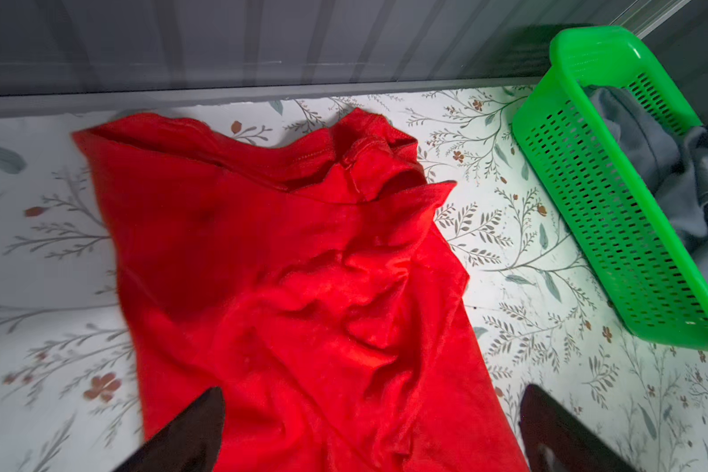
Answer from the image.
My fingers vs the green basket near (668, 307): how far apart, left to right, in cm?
30.8 centimetres to the right.
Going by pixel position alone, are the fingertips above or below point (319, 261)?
In the picture, the fingertips are below point (319, 261).
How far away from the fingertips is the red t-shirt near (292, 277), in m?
0.129 metres, roughly.
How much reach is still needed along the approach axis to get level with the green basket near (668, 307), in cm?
Around 17.6 centimetres forward.
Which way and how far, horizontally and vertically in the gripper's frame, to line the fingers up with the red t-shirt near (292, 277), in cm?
Go 5.3 centimetres to the left and 3.3 centimetres down.
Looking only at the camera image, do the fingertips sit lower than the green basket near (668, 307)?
Yes.
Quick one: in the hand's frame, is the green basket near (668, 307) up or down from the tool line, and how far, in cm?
Move the gripper 11.3 centimetres down.
